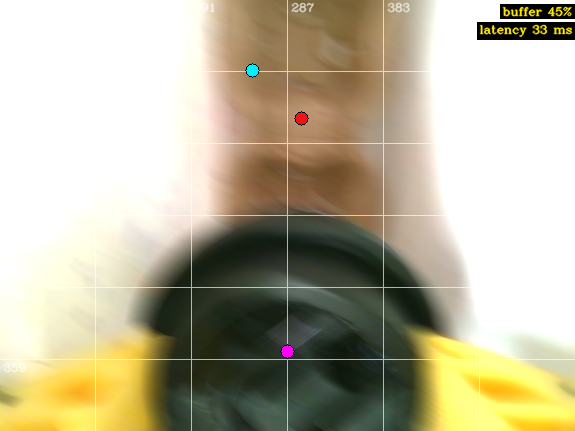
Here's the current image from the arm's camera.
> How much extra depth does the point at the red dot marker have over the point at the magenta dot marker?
Close to 13.6 centimeters.
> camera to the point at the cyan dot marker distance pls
21.0 centimeters or so.
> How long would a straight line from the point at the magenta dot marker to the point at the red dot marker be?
About 16.4 centimeters.
